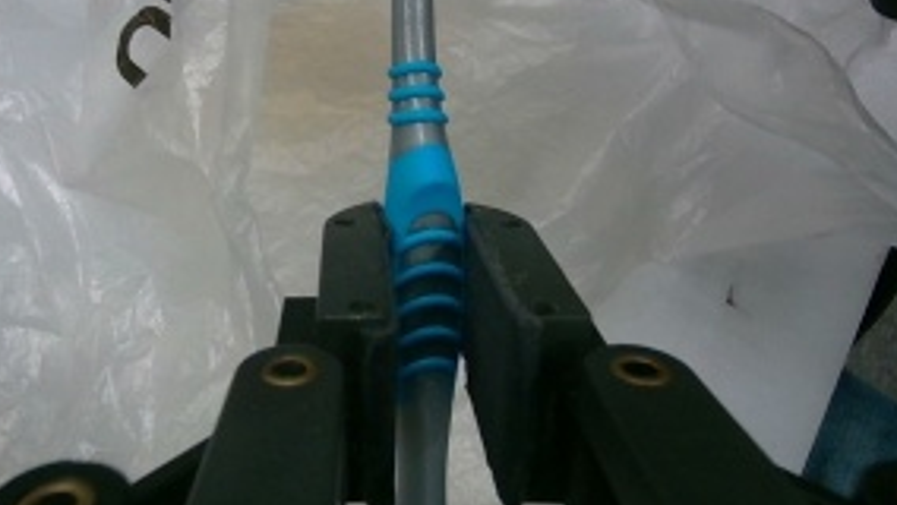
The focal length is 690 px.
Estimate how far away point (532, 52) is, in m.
0.332
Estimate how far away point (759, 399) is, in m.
0.252
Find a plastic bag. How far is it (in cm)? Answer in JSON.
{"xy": [42, 254], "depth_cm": 24.8}
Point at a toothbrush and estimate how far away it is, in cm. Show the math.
Position in the image: (424, 206)
Edge pixels: (386, 214), (462, 214)
Span in pixels = 462 - 386 = 76 px
Physical span ≈ 1.2 cm
Depth = focal length * physical span / span in pixels = 690 * 1.2 / 76 = 10.9 cm
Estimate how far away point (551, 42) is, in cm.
33.7
